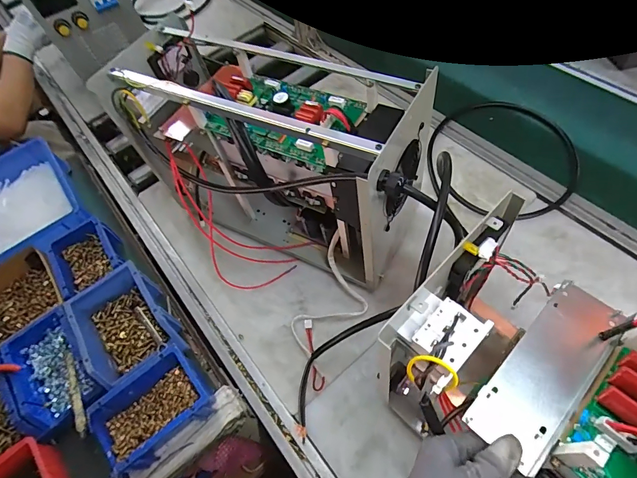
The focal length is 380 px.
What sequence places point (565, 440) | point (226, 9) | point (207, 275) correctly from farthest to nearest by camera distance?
point (226, 9) → point (207, 275) → point (565, 440)

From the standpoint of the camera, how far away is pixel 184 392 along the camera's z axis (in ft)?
1.814

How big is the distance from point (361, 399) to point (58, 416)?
44.2 centimetres

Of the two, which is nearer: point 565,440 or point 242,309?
point 565,440

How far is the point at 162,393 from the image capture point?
563 mm

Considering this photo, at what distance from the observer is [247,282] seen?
0.688 meters

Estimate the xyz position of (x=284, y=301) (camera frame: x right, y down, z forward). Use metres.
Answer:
(-0.059, 0.110, 0.667)

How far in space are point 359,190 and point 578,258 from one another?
0.469 m

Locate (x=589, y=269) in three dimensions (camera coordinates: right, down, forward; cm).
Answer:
(46.4, 5.3, 62.8)

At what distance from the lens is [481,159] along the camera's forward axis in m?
0.768

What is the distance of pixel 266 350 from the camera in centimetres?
63.4

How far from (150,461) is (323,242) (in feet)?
1.355

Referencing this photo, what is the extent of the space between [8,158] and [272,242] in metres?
0.644

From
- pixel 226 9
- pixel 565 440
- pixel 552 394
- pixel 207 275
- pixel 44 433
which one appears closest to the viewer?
pixel 565 440

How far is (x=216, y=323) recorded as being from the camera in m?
0.670

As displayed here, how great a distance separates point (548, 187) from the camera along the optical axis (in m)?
0.715

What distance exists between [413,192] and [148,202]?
2.101 feet

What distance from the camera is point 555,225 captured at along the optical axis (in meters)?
0.669

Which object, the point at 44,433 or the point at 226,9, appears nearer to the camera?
the point at 44,433

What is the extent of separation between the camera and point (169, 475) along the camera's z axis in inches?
20.91

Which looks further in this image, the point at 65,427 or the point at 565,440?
the point at 65,427

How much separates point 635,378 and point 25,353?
30.51 inches

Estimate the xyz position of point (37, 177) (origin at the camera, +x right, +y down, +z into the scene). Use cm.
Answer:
(-60.4, -13.2, 84.2)
